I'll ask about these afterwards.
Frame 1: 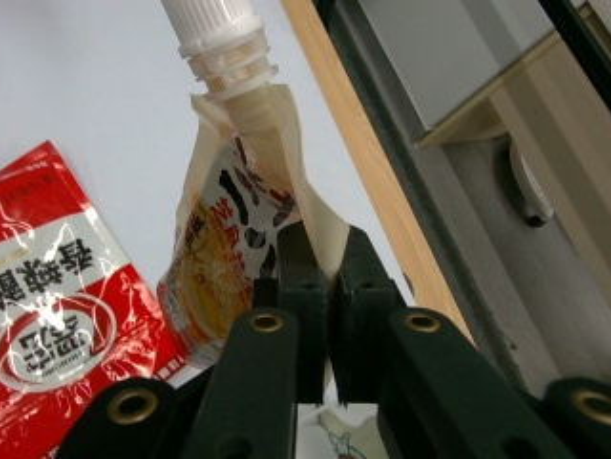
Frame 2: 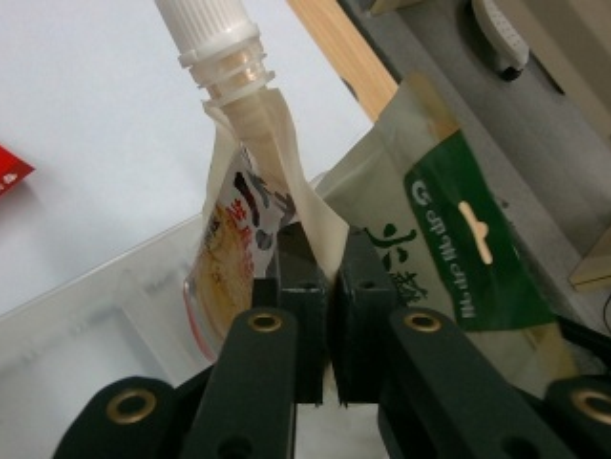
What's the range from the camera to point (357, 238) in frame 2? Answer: 0.10 meters
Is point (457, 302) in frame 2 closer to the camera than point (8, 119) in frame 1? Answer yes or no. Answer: yes
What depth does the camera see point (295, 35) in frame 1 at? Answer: 0.58 meters
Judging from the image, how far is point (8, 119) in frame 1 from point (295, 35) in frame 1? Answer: 0.38 meters
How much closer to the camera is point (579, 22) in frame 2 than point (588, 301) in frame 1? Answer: 0.70 meters
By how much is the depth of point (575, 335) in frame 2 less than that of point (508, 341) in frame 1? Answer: 0.37 meters
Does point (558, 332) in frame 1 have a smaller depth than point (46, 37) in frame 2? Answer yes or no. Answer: no
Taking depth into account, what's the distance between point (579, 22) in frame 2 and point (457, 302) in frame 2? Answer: 1.24 meters
